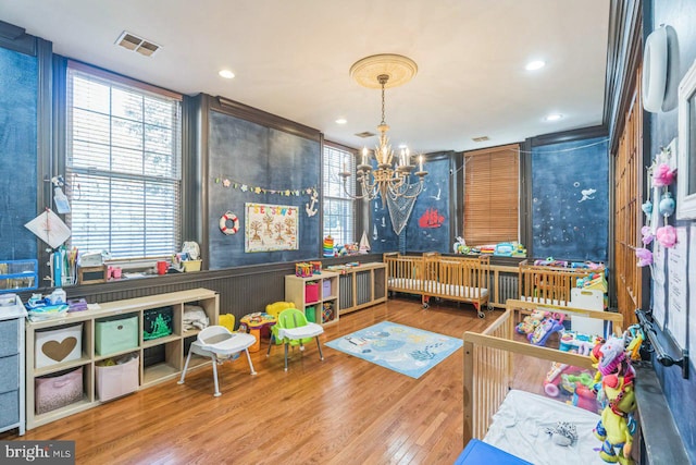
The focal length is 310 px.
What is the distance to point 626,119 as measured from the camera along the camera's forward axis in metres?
2.33

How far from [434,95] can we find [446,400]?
2.83 metres

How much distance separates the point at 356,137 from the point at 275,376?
3531mm

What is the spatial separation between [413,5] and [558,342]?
12.1ft

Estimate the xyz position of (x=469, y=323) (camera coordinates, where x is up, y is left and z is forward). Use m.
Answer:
(-1.22, -1.62, 4.20)

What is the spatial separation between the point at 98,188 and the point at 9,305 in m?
1.12

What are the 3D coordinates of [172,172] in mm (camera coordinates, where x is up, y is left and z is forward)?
(623, 1829, 3277)

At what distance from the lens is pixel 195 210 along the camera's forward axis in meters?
3.35

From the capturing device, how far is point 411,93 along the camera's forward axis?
3.20 m

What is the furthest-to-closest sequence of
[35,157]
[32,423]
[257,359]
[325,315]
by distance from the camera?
[325,315] → [257,359] → [35,157] → [32,423]

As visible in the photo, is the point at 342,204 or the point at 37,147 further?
the point at 342,204

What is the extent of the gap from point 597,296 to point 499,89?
8.08 ft

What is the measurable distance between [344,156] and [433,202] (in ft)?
6.14

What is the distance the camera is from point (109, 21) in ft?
6.99

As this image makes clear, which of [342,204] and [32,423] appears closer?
[32,423]

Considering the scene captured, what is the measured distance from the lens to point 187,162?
3.33m

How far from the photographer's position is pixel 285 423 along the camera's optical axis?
209cm

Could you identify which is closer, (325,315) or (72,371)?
(72,371)

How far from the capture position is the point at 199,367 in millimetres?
2885

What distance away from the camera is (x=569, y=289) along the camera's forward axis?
400cm

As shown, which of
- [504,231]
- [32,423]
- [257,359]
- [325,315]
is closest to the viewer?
[32,423]

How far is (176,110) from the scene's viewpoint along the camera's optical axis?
330 centimetres

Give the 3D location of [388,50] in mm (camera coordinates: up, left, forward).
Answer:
(1406, -316, 2438)
